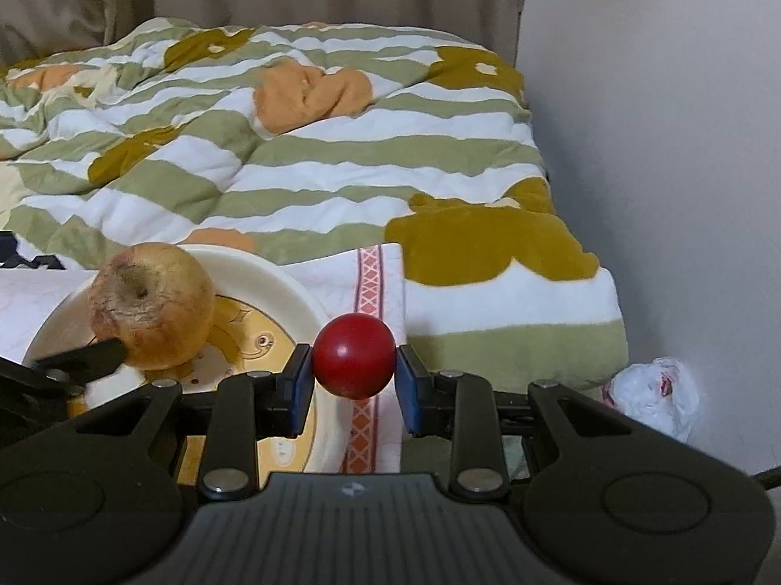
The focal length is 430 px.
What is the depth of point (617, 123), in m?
0.63
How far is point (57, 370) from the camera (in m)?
0.13
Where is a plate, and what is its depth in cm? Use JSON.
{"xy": [266, 312], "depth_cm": 25.6}
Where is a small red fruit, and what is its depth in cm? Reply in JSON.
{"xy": [356, 349], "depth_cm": 13.2}
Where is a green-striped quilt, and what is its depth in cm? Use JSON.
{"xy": [314, 140], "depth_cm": 70.8}
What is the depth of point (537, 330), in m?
0.36
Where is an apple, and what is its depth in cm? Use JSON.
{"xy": [153, 297], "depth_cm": 20.2}
